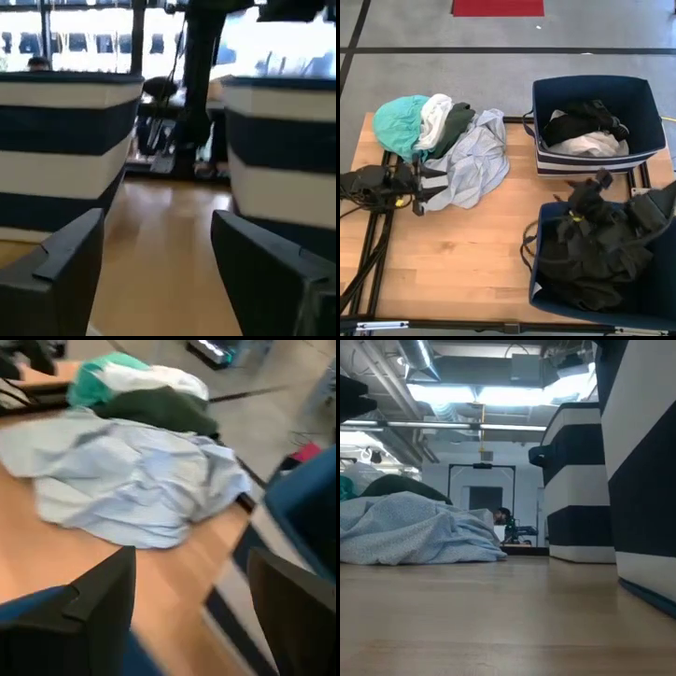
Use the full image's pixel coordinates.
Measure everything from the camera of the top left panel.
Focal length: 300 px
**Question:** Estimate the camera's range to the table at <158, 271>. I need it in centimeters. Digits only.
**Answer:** 43.1

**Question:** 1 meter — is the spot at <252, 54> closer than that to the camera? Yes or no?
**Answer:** No

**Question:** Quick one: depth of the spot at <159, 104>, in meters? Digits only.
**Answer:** 1.104

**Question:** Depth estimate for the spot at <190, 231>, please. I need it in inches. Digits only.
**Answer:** 21.4

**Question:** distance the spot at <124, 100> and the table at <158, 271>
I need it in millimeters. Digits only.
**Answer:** 255

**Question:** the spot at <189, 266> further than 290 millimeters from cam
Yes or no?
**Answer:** Yes

